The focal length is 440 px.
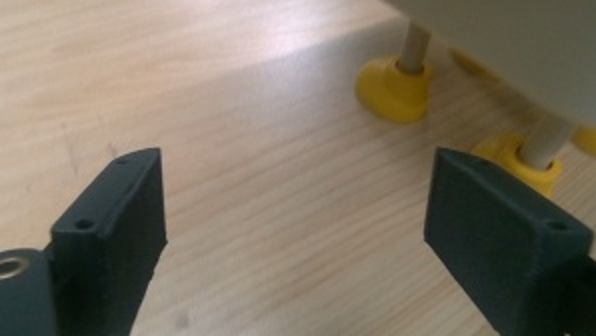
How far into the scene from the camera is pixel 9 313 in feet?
0.177

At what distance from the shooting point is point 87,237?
6.6cm

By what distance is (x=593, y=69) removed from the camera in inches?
5.69

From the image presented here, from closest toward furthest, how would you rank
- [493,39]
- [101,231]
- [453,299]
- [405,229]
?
[101,231]
[493,39]
[453,299]
[405,229]

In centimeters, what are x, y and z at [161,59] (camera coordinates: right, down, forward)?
(-9.2, -7.3, 28.2)

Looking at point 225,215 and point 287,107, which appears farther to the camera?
point 287,107

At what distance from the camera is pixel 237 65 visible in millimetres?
283

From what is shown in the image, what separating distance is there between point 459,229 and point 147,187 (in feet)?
0.217

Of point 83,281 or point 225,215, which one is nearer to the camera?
point 83,281

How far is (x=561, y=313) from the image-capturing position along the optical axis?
0.251 ft

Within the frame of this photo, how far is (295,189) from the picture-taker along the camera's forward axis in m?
0.220

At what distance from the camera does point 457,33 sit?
17.7 cm

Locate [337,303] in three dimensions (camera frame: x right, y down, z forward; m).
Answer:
(0.015, 0.055, 0.183)

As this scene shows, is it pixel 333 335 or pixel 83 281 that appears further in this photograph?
pixel 333 335

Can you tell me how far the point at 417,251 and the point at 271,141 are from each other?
0.094 m

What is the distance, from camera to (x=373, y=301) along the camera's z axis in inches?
7.29

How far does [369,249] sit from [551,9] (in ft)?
0.375

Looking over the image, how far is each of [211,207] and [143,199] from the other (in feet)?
0.410

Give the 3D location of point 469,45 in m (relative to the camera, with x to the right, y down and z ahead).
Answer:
(0.066, -0.048, 0.176)

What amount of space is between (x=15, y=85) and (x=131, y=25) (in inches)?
3.65

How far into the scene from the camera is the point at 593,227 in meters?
0.220

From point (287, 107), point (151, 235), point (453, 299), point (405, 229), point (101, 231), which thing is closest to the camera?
point (101, 231)

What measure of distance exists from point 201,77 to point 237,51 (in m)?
0.036
